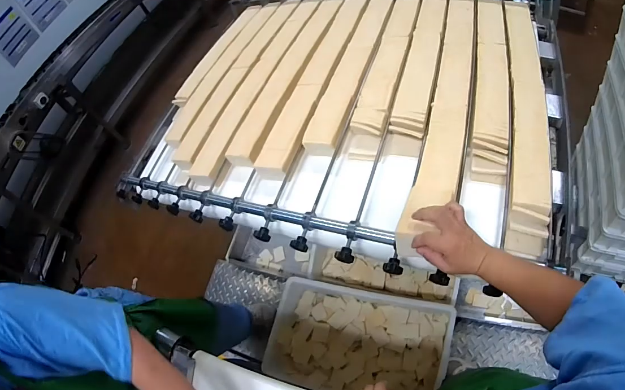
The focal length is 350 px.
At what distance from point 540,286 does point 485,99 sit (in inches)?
17.18

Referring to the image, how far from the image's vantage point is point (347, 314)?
49.11 inches

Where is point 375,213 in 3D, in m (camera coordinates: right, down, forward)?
(0.126, 0.036, 0.689)

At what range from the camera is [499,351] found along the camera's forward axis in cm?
119.5

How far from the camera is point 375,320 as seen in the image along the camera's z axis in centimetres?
120.4

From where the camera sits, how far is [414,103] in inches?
28.79

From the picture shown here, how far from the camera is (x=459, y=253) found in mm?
489

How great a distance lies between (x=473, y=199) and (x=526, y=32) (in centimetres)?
54.5

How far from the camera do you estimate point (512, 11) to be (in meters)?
0.799

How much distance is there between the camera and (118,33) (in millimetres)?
3418

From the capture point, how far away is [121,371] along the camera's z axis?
0.447 metres

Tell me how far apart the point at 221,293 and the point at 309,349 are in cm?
72.5

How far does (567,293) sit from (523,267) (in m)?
0.083

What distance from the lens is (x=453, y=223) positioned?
1.628 ft

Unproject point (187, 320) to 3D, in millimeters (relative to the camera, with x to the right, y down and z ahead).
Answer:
(-362, 350, 896)

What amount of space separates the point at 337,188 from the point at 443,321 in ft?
2.498

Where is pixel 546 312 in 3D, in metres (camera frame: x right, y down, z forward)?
(0.326, 0.165, 0.385)
